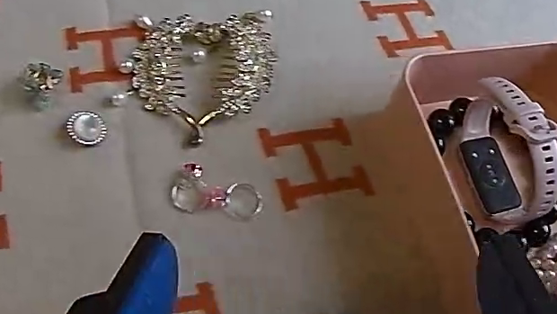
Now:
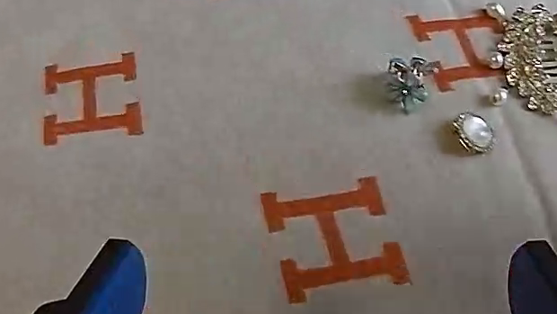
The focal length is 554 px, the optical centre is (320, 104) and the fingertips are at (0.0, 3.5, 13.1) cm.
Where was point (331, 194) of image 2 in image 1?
out of view
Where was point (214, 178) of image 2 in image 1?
out of view
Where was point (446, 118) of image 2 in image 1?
[67, 115]
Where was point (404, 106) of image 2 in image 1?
[37, 105]
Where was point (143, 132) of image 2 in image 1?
out of view
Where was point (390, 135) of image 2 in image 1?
[21, 128]
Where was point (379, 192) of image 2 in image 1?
[0, 174]
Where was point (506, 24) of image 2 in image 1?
[149, 34]
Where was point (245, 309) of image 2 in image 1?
out of view
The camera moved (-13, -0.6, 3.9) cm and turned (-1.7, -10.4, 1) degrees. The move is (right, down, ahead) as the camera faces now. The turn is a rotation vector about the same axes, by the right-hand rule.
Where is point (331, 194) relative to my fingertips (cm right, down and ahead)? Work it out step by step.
Match in image 1: out of view, so can't triangulate
Estimated depth ≈ 21.2 cm
Right of the camera = (x − centre x) × depth / focal length = (331 − 320) × 21.2 / 554 = 0.4 cm
Down from the camera = (y − centre y) × depth / focal length = (194 − 104) × 21.2 / 554 = 3.4 cm
From the fingertips = (right, down, depth) − fingertips = (0.4, 3.4, 21.2) − (0.0, 3.5, 13.1) = (0.4, -0.1, 8.1) cm
Would closing now pinch that exact spot? no
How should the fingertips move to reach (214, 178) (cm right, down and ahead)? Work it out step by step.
Match in image 1: out of view, so can't triangulate
Estimated depth ≈ 21.4 cm
Right of the camera = (x − centre x) × depth / focal length = (214 − 320) × 21.4 / 554 = -4.1 cm
Down from the camera = (y − centre y) × depth / focal length = (178 − 104) × 21.4 / 554 = 2.9 cm
From the fingertips = (right, down, depth) − fingertips = (-4.1, 2.9, 21.4) − (0.0, 3.5, 13.1) = (-4.1, -0.6, 8.3) cm
Would closing now pinch that exact spot? no
